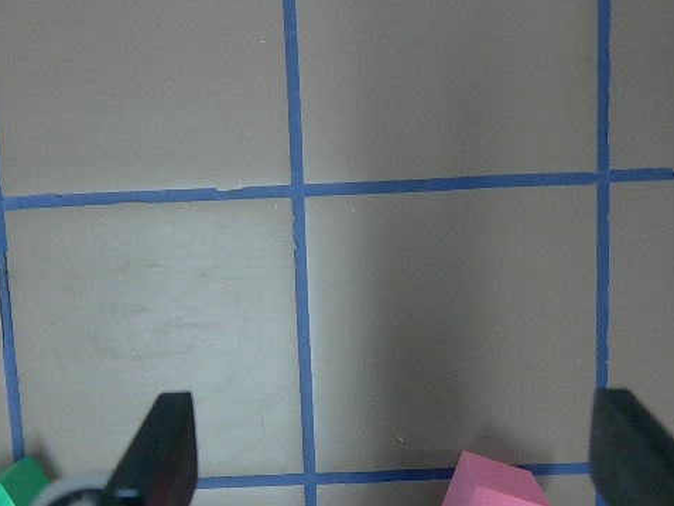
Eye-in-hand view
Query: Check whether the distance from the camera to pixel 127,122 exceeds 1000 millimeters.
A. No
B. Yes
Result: A. No
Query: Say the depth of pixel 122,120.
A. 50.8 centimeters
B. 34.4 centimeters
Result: A. 50.8 centimeters
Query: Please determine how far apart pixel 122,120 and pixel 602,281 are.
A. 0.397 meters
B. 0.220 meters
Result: A. 0.397 meters
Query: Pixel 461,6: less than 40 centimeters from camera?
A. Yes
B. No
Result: B. No
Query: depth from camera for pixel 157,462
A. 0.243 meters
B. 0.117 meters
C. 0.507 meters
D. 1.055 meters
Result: B. 0.117 meters
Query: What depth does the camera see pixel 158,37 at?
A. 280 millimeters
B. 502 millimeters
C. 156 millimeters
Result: B. 502 millimeters
